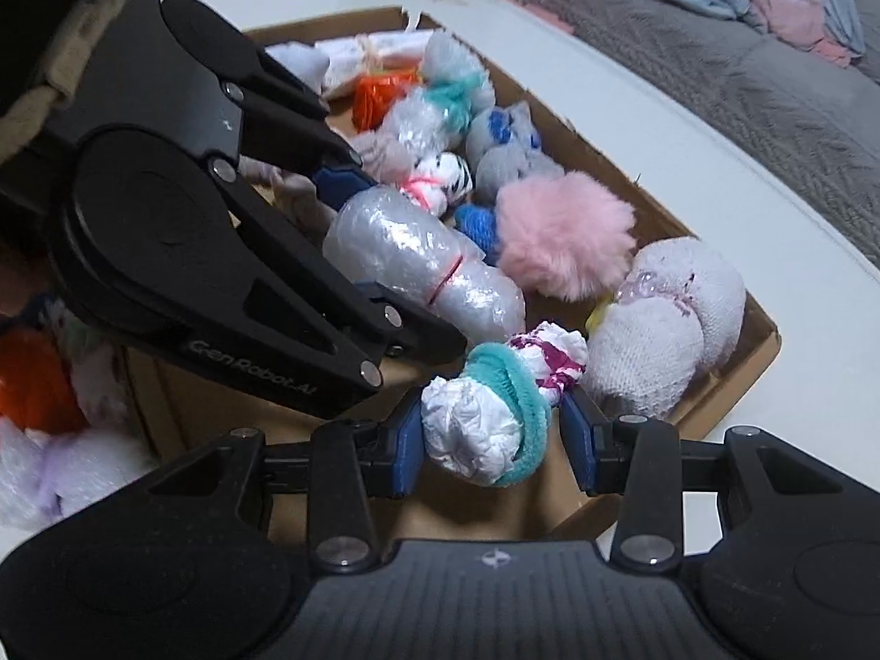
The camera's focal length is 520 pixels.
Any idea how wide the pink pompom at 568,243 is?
Around 0.052 m.

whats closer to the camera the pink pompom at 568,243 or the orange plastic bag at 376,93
The pink pompom.

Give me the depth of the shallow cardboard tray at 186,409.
Around 0.164 m.

